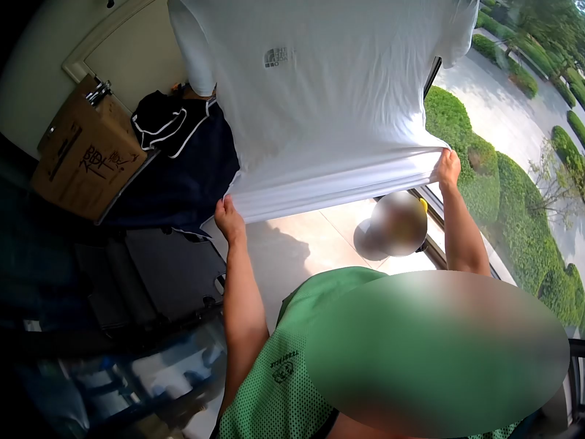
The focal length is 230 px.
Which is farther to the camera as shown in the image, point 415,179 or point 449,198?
point 415,179

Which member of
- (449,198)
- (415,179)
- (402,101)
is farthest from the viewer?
(415,179)

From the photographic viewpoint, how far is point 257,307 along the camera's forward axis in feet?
1.248

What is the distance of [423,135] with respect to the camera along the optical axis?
0.419m

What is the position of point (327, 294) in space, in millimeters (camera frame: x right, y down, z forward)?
(60, 134, 384)

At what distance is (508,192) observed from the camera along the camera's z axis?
11.494 feet

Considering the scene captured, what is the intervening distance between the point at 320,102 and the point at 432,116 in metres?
4.101

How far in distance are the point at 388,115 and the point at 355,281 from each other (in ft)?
1.043

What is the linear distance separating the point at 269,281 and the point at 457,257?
1161 millimetres

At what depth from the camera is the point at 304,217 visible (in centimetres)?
136.4

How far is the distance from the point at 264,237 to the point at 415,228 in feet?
2.924

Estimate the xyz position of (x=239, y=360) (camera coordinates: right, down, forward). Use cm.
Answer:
(-8.0, 19.9, 26.9)

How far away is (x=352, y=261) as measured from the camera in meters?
1.287

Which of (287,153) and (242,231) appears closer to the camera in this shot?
(287,153)

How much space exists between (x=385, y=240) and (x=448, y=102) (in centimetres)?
382.0

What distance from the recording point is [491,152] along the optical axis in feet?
10.826

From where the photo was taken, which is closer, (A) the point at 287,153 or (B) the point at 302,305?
(B) the point at 302,305

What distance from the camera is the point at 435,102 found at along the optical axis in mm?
3141

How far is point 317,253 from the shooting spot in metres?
1.315

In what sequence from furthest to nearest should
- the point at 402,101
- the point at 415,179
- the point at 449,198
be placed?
the point at 415,179, the point at 449,198, the point at 402,101

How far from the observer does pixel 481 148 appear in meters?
3.563

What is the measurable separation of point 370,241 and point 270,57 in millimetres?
1178

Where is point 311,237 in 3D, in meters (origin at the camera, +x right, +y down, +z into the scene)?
(0.111, 0.105, 1.342)
